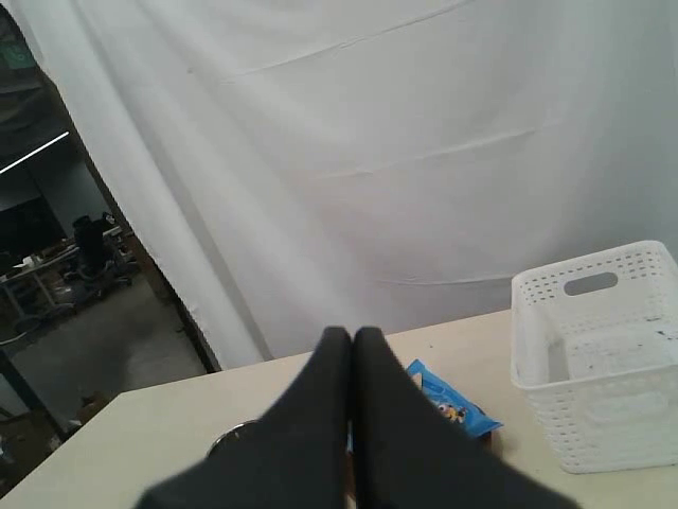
> How much distance separates the camera from pixel x=572, y=334 in centimetres? A rough figure will do. Tell me briefly.
Pixel x=572, y=334 sits 59 cm from the camera.
> How far away does pixel x=216, y=157 sit from the point where this was shot in centimetres? A rough figure will do. Use a full sentence.
Seen from the camera, pixel x=216, y=157 lies at a depth of 124 cm.
> I want to know how far pixel x=160, y=231 is from the camera. Use centimetres. A rough figure will do. Use a full sentence.
From the look of it, pixel x=160, y=231 is 135 cm from the camera.
> distance camera pixel x=262, y=428
Use centimetres. A rough figure will do. Use a full sentence.
From where the picture was taken, pixel x=262, y=428 is about 7 cm away.
> From where this photo was taken, how far away is pixel x=393, y=426 in centimetres? A rough figure will do. Use a full sentence.
From the look of it, pixel x=393, y=426 is 8 cm from the camera.
> In this picture, how far from the camera is pixel x=136, y=102 in centimetres? A rough figure will do. Use a full sentence.
Relative to the camera, pixel x=136, y=102 sits at a depth of 127 cm.
> What depth does the camera see pixel x=326, y=200 at in centimetres? A rough figure will do. Use a full sentence.
Relative to the camera, pixel x=326, y=200 sits at a depth of 117 cm.
> Determine the distance from pixel x=572, y=334 to pixel x=393, y=426. Use centimetres. A rough figure will do. Use a full sentence.
Measured in 3D, the distance from pixel x=572, y=334 to pixel x=393, y=426 is 58 cm.
